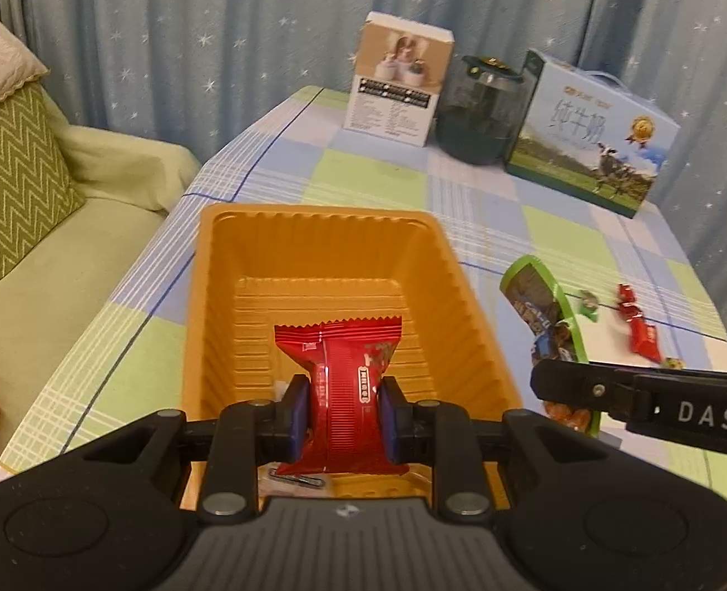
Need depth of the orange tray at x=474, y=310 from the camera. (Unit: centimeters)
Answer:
31.4 centimeters from the camera.
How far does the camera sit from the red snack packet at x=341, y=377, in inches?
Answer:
The red snack packet at x=341, y=377 sits about 5.6 inches away.
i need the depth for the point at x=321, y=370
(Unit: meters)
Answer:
Around 0.143 meters.
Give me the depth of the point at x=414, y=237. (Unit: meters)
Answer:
Estimated at 0.386 meters.
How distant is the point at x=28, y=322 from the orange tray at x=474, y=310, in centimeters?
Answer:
Best guess: 80.2 centimeters.
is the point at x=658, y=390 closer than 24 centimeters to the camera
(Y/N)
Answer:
Y
